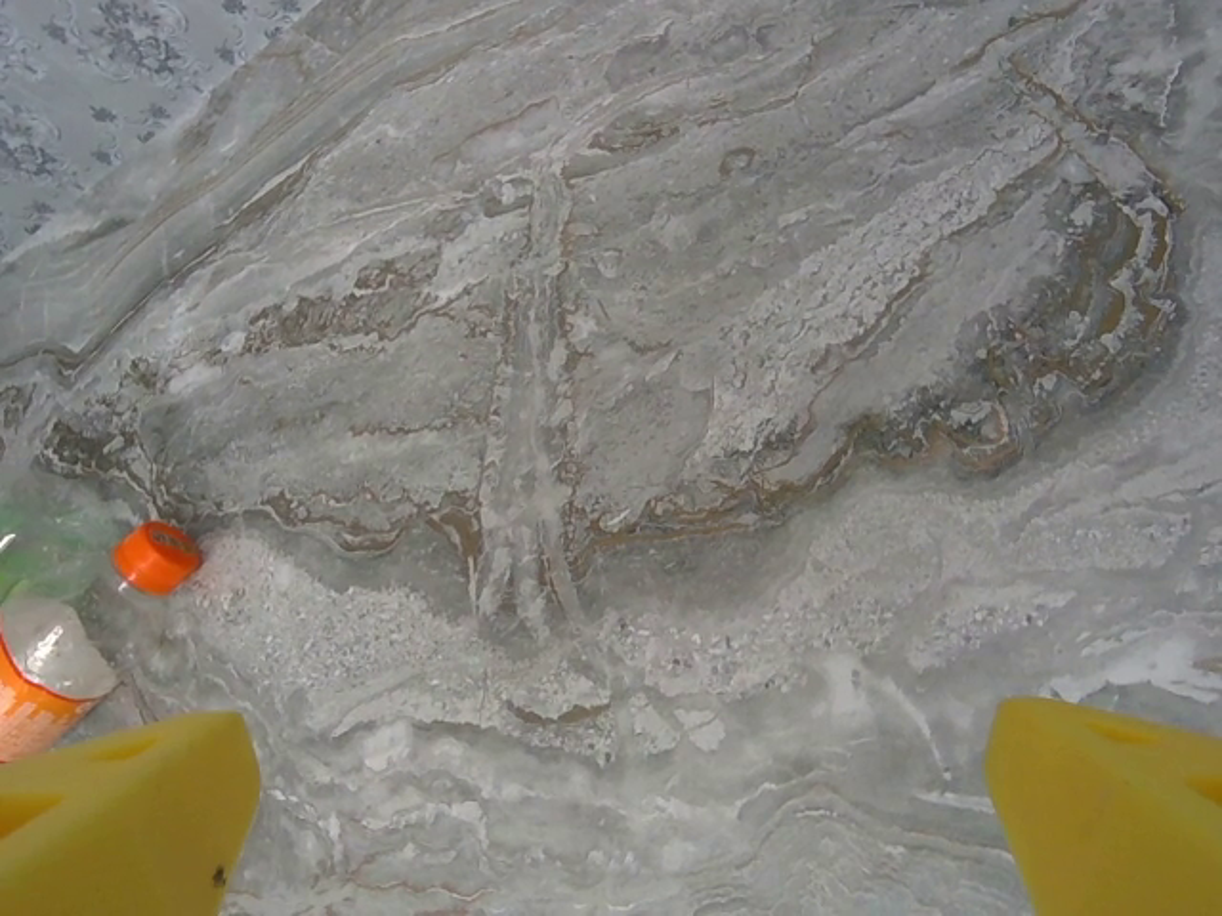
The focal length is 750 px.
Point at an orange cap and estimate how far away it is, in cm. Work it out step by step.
Pixel: (159, 554)
Edge pixels: (131, 583), (182, 531)
Size in pixels = √((182 − 131)² + (583 − 531)²) = 73 px
Real size ≈ 3.1 cm
Depth = focal length × real size ÷ size in pixels = 750 × 3.1 ÷ 73 = 31.8 cm
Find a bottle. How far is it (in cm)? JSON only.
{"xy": [58, 676], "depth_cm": 31.3}
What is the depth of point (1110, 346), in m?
0.22
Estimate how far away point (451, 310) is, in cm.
32.6
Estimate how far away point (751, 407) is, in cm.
25.7
